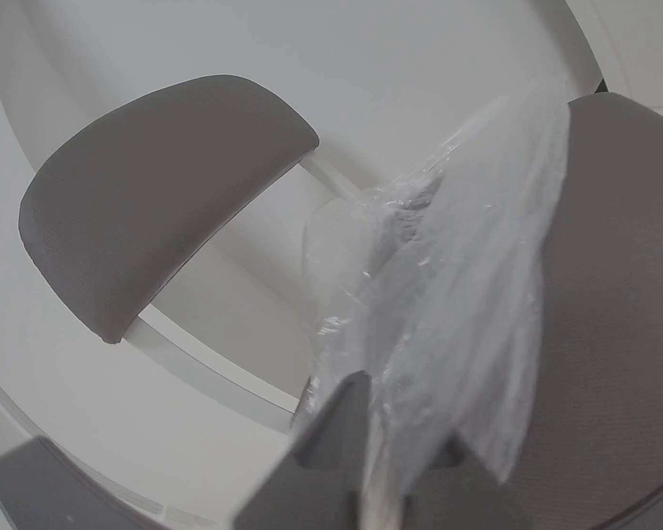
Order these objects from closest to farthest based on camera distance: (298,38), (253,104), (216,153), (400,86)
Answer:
(216,153) → (253,104) → (298,38) → (400,86)

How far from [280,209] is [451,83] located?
52.5cm

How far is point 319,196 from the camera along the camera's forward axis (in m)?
0.527

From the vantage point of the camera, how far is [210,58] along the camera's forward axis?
0.402m

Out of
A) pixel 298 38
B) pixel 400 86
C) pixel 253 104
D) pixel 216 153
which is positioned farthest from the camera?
pixel 400 86

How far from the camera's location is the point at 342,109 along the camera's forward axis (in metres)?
0.475

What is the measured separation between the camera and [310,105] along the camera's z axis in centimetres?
46.5

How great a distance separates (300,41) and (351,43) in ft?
0.369

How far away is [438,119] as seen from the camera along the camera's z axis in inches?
19.70

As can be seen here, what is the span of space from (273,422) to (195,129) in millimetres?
327

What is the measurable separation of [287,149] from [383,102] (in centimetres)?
30.8

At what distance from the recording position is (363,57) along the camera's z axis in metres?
0.438

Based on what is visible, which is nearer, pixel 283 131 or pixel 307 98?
pixel 283 131

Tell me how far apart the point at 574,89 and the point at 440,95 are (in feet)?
2.169

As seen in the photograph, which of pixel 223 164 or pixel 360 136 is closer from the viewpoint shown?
pixel 223 164

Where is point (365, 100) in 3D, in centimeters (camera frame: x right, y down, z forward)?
(6.5, -36.3, 47.3)

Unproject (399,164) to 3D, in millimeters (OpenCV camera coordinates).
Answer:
(154, -235, 528)

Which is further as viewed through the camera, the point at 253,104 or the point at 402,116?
the point at 402,116

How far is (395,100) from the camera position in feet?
1.568

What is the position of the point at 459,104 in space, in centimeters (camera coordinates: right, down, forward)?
(31.0, -40.9, 49.1)

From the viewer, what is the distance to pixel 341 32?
1.354 feet

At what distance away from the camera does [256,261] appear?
54.9 cm

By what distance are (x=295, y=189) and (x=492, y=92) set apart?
0.595 m
